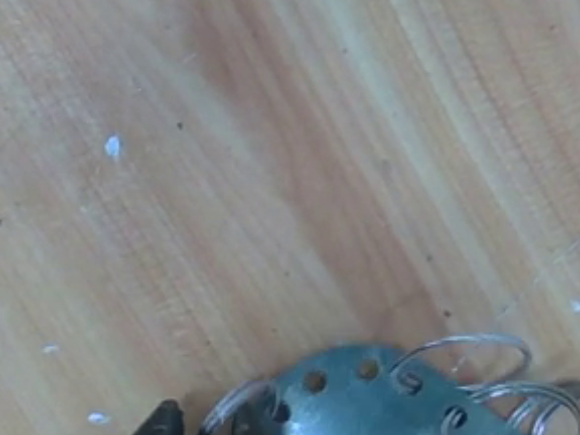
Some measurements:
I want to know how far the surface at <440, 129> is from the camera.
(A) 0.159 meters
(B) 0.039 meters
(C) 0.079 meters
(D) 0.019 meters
(A)
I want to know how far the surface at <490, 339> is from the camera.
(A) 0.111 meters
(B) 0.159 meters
(B)
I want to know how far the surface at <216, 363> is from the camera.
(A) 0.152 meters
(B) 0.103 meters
(A)
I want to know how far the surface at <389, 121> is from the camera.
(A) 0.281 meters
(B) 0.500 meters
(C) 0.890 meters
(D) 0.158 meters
(D)
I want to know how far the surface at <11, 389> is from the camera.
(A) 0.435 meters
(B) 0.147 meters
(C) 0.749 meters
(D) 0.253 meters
(B)
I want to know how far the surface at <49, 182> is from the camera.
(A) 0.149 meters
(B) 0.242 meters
(A)
